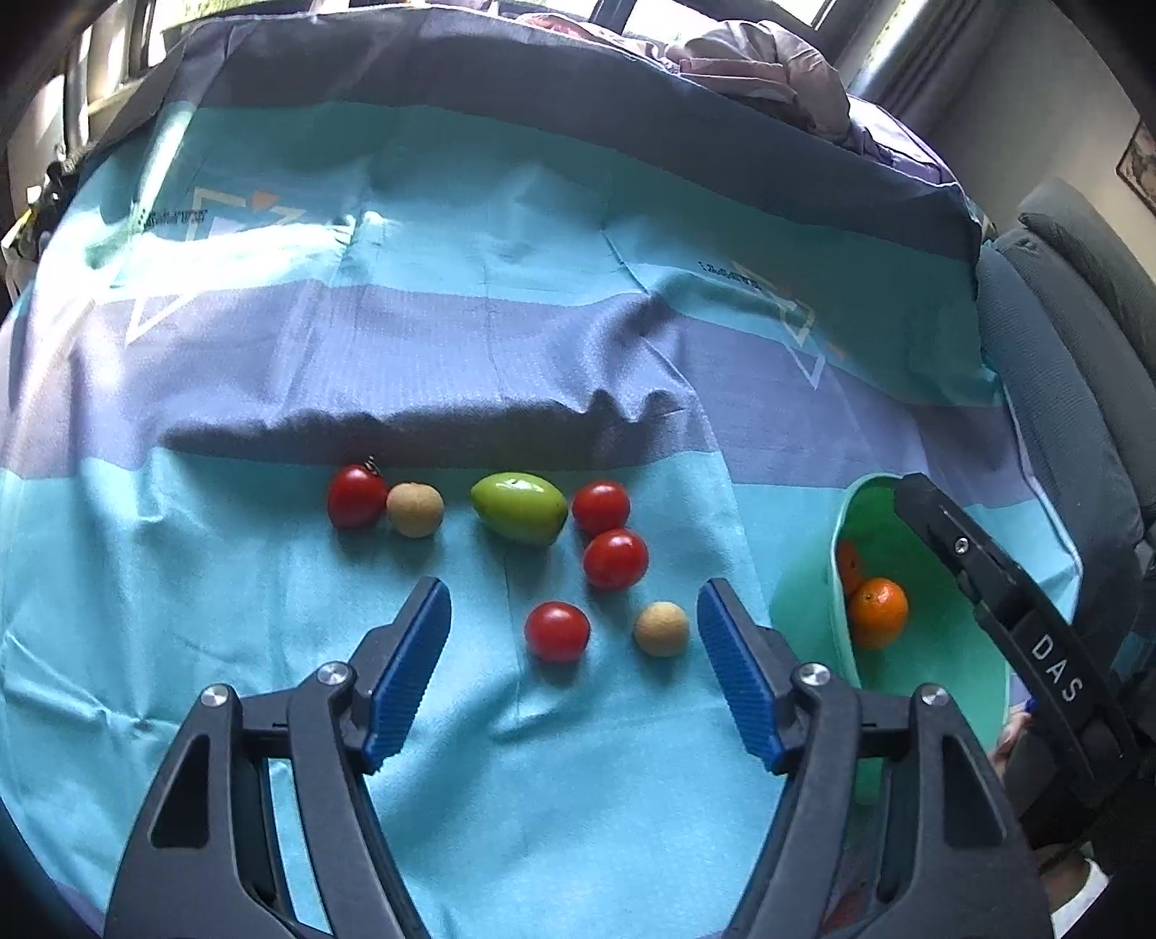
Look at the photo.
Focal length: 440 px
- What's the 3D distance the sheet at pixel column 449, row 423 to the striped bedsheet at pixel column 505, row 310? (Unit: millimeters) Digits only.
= 130
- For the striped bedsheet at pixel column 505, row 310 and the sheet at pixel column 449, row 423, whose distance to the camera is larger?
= striped bedsheet
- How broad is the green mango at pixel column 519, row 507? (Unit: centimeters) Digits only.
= 3.2
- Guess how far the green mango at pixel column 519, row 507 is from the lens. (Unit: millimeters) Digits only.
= 194
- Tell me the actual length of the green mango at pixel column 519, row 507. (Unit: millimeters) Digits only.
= 45
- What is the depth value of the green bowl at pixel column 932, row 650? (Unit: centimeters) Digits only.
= 22.9
